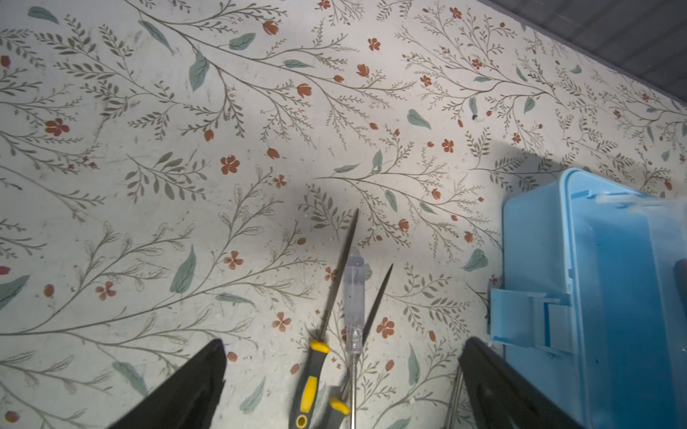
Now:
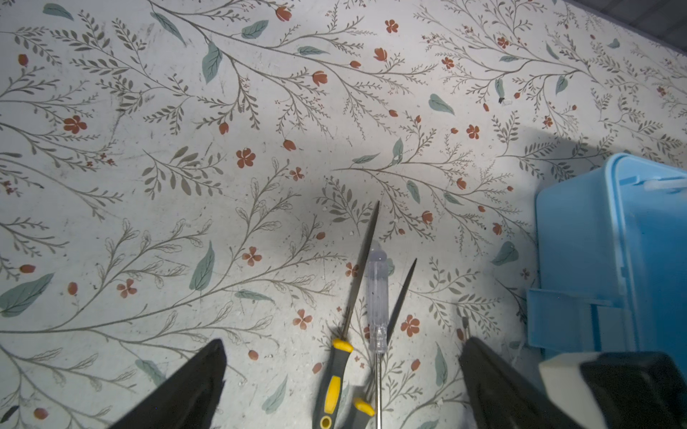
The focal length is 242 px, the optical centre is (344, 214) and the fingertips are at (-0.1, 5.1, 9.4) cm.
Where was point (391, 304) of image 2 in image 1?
[367, 307]
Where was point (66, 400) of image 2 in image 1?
[38, 403]
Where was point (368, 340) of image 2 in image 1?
[344, 341]
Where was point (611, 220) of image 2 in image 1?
[562, 228]
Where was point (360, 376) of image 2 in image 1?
[336, 377]
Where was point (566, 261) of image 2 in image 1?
[526, 266]
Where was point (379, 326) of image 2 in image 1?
[355, 328]
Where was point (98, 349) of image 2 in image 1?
[74, 352]
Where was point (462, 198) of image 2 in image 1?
[436, 207]
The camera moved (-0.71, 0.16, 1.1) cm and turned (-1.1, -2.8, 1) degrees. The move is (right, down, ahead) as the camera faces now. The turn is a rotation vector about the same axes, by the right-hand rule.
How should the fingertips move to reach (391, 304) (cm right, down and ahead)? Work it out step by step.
In image 1: (367, 307)
Lens distortion: small, but non-square pixels can throw off triangulation
Estimated depth ≈ 21.0 cm
Right of the camera ≈ 4.1 cm
Down from the camera ≈ 7.3 cm
Offset = (right, down, depth) - fingertips = (4.1, 7.3, 21.0) - (-0.1, 5.1, 9.4) = (4.2, 2.2, 11.6) cm
If I closed now, would that point be between the fingertips? no
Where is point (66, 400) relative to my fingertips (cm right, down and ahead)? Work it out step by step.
In image 1: (38, 403)
Lens distortion: small
With the camera's turn undone = (38, 403) rotated by (1.1, 2.8, -1) degrees = (74, 390)
Shift in y = 390 - 400 = -10 px
Pixels from centre = 390 - 214 = 176 px
Depth = (focal length · move down - pixels from centre · move ahead) / shift = (242 · 0.16 - 176 · 1.1) / (-10) = (38.72 - 193.6) / (-10) = -154.88 / (-10) = 15.5 cm
Right of the camera ≈ -17.9 cm
Down from the camera ≈ 11.2 cm
Offset = (right, down, depth) - fingertips = (-17.9, 11.2, 15.5) - (-0.1, 5.1, 9.4) = (-17.8, 6.1, 6.1) cm
If I closed now, would that point be between the fingertips? no
